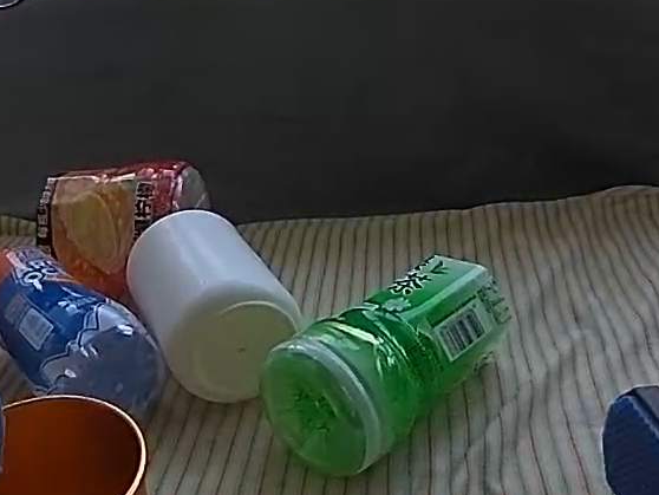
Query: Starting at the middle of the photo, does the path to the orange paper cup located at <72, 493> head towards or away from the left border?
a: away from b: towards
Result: b
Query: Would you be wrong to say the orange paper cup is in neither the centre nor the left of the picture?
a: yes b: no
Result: a
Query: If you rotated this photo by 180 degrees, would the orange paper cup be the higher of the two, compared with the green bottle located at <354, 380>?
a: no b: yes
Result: b
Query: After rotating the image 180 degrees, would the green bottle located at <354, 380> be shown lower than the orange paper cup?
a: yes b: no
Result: a
